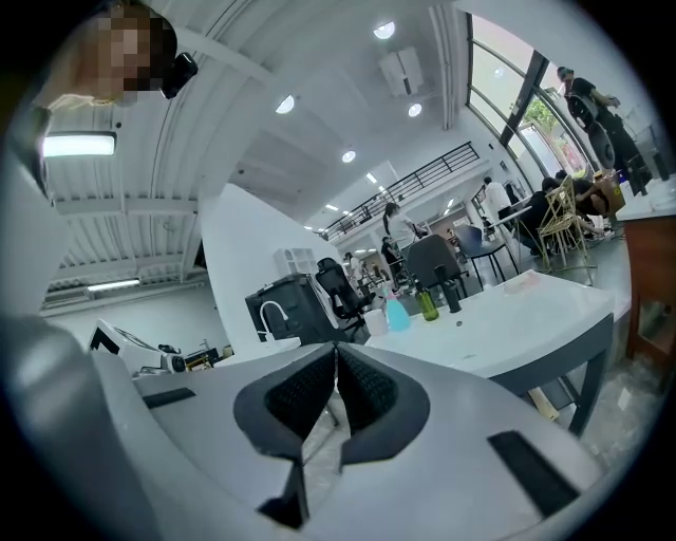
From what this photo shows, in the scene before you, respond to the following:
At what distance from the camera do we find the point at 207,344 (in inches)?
83.60

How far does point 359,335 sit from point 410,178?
6277 mm

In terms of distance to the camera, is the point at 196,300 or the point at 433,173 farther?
the point at 433,173

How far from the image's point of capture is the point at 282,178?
5915 millimetres

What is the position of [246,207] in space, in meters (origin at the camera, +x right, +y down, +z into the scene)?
(-1.953, -1.259, 2.991)

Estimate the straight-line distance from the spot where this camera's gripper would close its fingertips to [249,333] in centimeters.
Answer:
171.3

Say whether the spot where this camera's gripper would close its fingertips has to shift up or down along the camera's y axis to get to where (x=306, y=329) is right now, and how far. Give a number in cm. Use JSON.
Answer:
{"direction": "down", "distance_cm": 56.4}

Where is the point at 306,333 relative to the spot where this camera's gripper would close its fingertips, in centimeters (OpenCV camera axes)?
(-31.0, 60.6, 139.1)

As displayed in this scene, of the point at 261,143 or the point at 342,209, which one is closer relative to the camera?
the point at 261,143

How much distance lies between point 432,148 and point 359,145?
2.842 metres

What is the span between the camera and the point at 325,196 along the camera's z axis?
292.95 inches

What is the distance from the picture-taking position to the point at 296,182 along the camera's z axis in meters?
6.413

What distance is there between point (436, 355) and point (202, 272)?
15.462ft

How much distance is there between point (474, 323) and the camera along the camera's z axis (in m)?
0.350

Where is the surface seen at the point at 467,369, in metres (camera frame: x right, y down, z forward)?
(0.239, 0.190, 0.217)

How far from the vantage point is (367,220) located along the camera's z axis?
21.519ft

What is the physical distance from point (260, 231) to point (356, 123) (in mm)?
5025

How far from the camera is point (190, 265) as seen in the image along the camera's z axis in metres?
2.747

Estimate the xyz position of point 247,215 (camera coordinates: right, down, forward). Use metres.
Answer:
(-1.880, -1.073, 2.945)

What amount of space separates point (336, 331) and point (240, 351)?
107.2 centimetres

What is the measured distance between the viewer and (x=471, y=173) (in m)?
4.119

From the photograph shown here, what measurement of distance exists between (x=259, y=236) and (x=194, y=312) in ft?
9.675

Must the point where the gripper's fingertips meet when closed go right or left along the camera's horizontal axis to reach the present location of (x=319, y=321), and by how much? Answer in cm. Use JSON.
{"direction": "left", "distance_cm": 19.8}

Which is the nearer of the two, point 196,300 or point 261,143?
point 196,300

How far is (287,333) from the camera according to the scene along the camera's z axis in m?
1.530

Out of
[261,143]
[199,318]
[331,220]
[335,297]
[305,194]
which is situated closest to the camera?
[335,297]

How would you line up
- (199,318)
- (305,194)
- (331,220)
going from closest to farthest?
(199,318), (305,194), (331,220)
